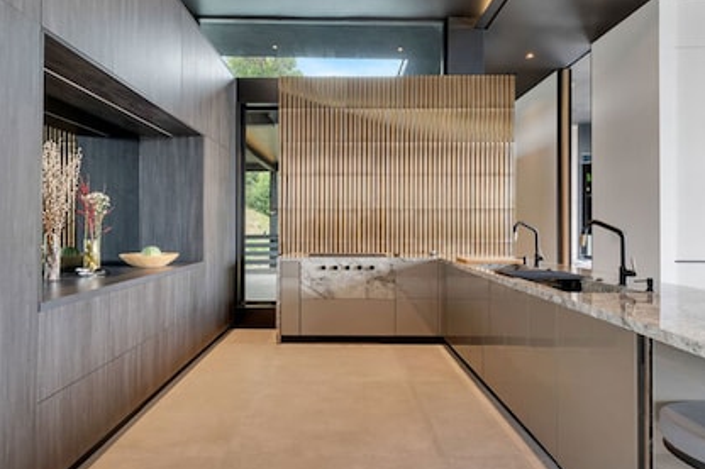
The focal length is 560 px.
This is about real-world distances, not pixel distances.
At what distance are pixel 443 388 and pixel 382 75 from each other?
143 inches

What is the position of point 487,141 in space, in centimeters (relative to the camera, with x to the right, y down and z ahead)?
(148, -103, 614)

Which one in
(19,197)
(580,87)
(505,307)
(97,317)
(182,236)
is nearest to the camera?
(19,197)

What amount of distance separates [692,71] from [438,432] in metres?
4.10

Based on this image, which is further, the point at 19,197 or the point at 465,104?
the point at 465,104

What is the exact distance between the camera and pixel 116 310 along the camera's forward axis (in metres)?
3.19

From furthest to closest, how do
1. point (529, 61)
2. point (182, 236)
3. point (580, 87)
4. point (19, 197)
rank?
point (580, 87) > point (529, 61) > point (182, 236) > point (19, 197)

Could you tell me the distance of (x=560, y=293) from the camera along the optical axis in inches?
99.3

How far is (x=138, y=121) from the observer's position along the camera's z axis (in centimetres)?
422

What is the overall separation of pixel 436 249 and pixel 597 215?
187 centimetres

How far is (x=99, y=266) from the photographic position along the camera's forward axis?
399cm

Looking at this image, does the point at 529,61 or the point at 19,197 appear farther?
the point at 529,61

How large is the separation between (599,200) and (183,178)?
440cm

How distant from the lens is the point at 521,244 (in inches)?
329

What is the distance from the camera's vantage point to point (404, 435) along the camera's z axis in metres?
3.18

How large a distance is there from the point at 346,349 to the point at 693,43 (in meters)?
4.27

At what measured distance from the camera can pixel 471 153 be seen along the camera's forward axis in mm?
6142

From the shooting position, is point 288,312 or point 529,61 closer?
point 288,312

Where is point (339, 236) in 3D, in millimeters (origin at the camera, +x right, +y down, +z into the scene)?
(-148, 14, 6189)

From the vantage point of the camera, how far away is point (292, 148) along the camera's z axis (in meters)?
6.17

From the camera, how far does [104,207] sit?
4.08 metres

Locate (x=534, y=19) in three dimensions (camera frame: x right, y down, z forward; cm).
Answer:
(188, -223, 575)

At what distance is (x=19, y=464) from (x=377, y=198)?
14.7ft
